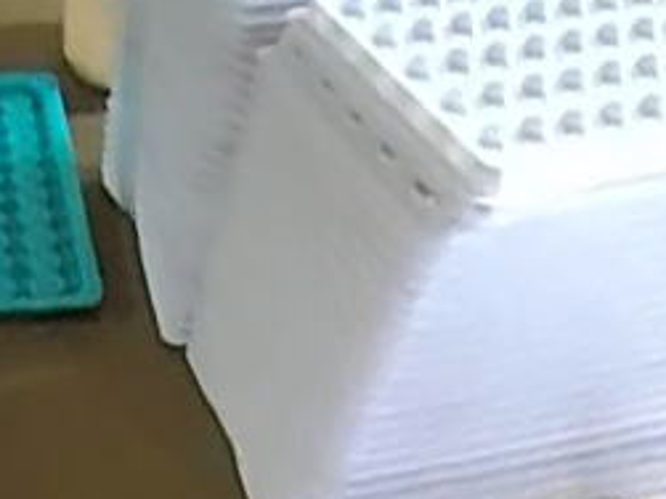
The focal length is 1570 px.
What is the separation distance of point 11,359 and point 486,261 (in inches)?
6.59

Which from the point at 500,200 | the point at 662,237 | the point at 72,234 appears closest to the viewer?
the point at 500,200

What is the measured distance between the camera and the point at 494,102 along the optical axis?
1.260 feet

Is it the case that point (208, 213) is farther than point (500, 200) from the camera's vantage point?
Yes

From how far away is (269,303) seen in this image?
1.421 feet

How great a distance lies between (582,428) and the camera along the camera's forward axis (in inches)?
16.75

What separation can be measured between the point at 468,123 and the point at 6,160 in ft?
0.705

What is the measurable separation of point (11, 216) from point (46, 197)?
1.5 centimetres

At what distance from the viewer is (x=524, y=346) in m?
0.397

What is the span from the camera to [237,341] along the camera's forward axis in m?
0.445

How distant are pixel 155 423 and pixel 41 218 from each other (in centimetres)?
9.5

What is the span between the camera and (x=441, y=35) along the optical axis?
404 millimetres

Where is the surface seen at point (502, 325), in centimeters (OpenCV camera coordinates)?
(4.0, 1.8, 38.8)

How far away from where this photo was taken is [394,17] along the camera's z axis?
40.9 cm

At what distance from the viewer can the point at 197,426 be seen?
46.4 cm

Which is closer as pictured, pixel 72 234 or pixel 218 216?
pixel 218 216

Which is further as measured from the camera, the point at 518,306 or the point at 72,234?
the point at 72,234

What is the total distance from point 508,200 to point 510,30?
2.68 inches

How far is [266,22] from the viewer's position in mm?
416

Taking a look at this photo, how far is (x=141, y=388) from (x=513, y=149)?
15.1cm

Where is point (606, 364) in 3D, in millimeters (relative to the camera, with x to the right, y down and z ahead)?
(69, 29, 415)

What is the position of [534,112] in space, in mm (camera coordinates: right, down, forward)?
(47, -33, 383)

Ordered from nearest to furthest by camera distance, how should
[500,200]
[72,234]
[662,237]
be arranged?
[500,200] → [662,237] → [72,234]
